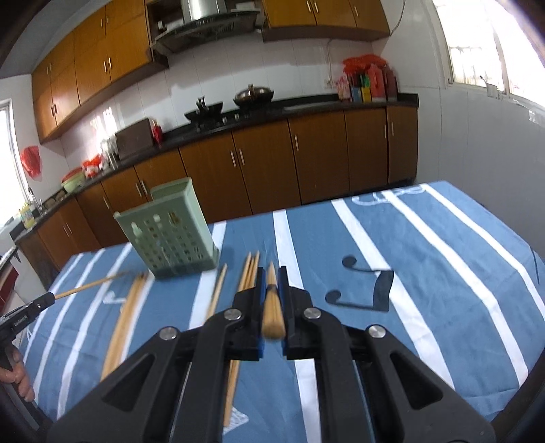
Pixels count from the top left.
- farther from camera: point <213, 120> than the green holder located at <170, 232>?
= Yes
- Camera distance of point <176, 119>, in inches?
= 64.1
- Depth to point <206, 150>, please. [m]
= 1.306
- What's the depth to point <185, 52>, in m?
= 1.313
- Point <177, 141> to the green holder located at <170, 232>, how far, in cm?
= 122.1
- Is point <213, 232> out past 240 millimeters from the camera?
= Yes
